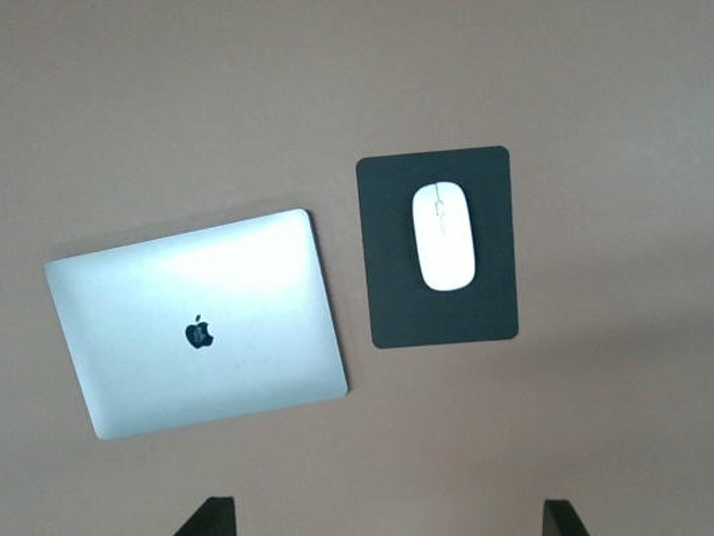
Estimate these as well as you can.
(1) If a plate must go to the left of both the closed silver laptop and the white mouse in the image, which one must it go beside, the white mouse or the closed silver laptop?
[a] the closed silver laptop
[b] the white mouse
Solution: a
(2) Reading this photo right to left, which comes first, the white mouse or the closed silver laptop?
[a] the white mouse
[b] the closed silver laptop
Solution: a
